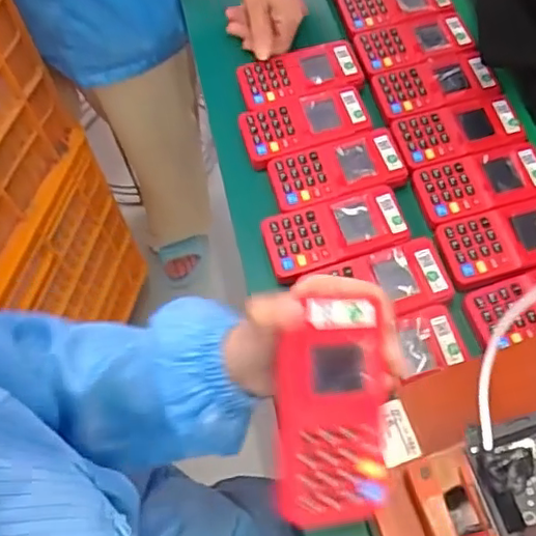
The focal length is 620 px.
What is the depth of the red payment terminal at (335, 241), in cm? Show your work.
Edges: (267, 254), (399, 206)
True span ≈ 12.4 cm
Span in pixels = √((399 − 267)² + (254 − 206)²) = 140 px
Distance = focal length × true span / span in pixels = 620 × 12.4 / 140 = 54.9 cm
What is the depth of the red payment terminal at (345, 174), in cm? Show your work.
Edges: (273, 192), (400, 154)
True span ≈ 12.4 cm
Span in pixels = √((400 − 273)² + (192 − 154)²) = 133 px
Distance = focal length × true span / span in pixels = 620 × 12.4 / 133 = 57.8 cm
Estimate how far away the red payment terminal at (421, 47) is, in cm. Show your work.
Edges: (357, 56), (466, 26)
True span ≈ 12.1 cm
Span in pixels = √((466 − 357)² + (56 − 26)²) = 113 px
Distance = focal length × true span / span in pixels = 620 × 12.1 / 113 = 66.4 cm
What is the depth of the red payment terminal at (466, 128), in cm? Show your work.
Edges: (398, 146), (517, 115)
True span ≈ 11.9 cm
Span in pixels = √((517 − 398)² + (146 − 115)²) = 123 px
Distance = focal length × true span / span in pixels = 620 × 11.9 / 123 = 60.0 cm
